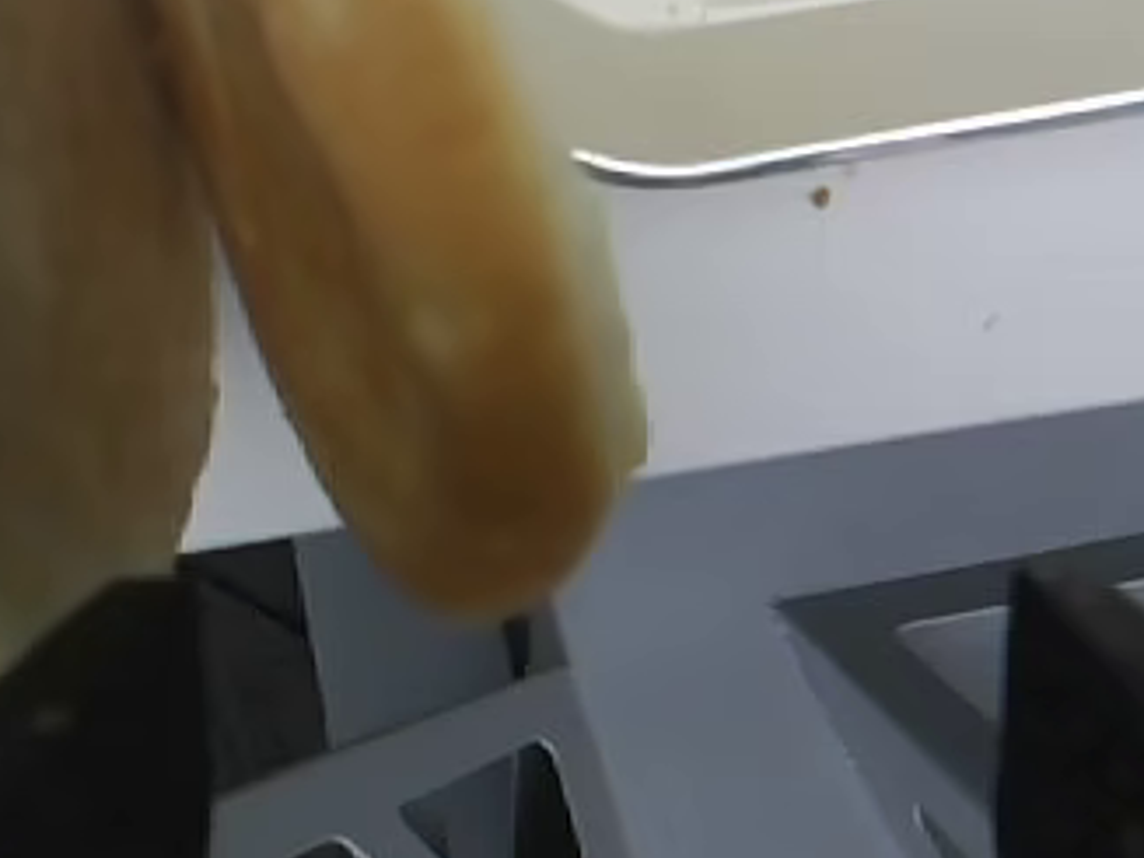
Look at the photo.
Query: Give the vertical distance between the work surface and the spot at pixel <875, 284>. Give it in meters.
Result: 0.000 m
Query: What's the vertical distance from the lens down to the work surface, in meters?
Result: 0.209 m
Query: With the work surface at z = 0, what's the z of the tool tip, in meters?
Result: 0.118 m
